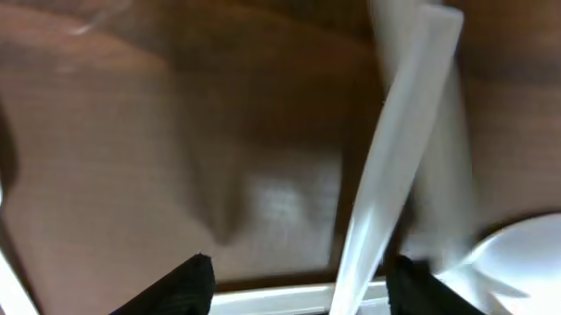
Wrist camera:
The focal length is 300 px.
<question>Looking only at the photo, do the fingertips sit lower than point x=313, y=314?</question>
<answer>No.</answer>
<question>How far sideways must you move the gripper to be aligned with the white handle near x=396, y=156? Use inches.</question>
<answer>1.1 inches to the right.</answer>
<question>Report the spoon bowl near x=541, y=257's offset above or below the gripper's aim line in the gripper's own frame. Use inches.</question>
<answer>0.4 inches up.</answer>
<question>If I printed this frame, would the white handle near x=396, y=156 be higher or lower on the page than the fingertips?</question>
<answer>Higher.</answer>
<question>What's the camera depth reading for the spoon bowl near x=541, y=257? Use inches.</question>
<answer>3.4 inches.</answer>
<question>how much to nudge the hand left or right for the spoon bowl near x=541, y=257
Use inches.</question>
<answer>2.8 inches to the right.</answer>
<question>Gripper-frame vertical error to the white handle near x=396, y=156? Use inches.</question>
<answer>1.5 inches up.</answer>
